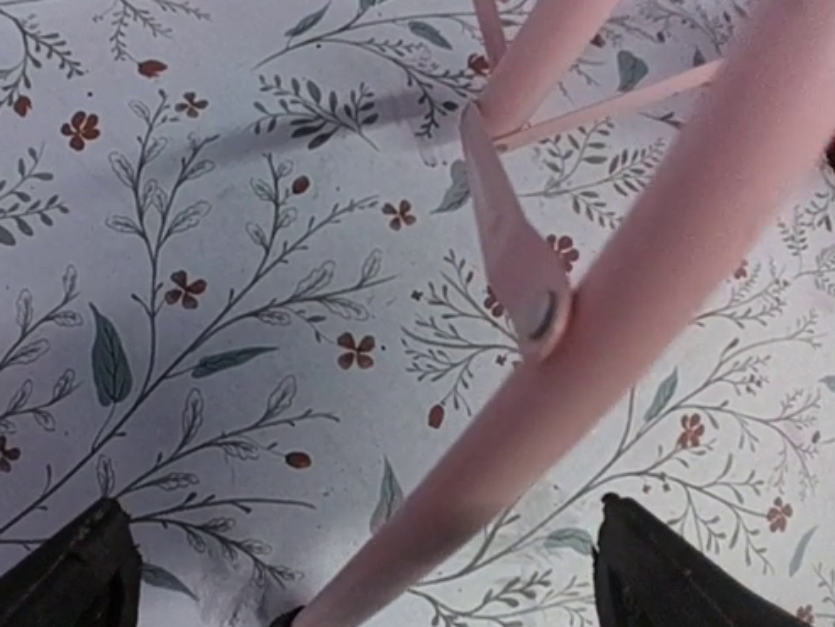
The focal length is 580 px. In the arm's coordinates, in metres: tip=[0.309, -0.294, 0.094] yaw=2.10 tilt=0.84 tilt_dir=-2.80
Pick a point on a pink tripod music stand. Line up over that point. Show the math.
Pink tripod music stand: pixel (818, 31)
Going straight down, the gripper lands at: (364, 535)
Offset right in the image ~ 0.021 m
Offset up in the image ~ 0.043 m
Image right, in the arm's axes = (cos(yaw), sin(yaw)) = (cos(2.10), sin(2.10)) = (-0.505, 0.863)
Image up, in the arm's axes = (-sin(yaw), cos(yaw)) = (-0.863, -0.505)
Move = offset right * image right + offset up * image up = 0.021 * (-0.505, 0.863) + 0.043 * (-0.863, -0.505) = (-0.048, -0.004) m
Goal = tip + move = (0.309, -0.294) + (-0.048, -0.004) = (0.261, -0.298) m
Distance to move = sqrt((-0.048)**2 + (-0.004)**2) = 0.048 m
Lined up before the move (within 0.02 m)? 0.048 >= 0.02, so no
